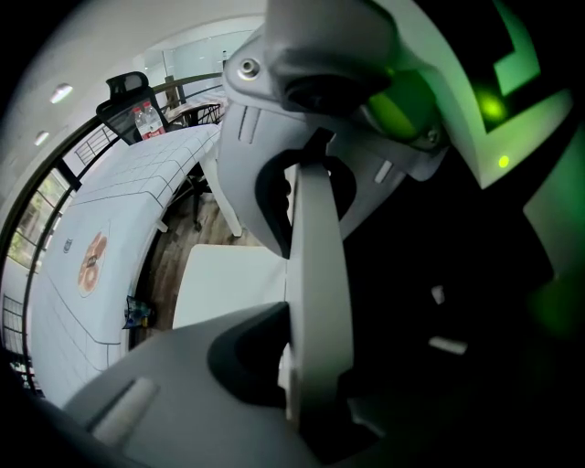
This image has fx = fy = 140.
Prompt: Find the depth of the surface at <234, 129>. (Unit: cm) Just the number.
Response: 5.7

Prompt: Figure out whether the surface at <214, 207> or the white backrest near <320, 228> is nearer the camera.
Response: white backrest near <320, 228>

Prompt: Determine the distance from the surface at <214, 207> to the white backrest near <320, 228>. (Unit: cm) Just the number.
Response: 128.1

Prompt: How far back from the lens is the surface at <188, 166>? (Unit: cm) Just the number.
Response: 31.3

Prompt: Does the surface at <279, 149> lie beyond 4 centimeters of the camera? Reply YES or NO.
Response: YES

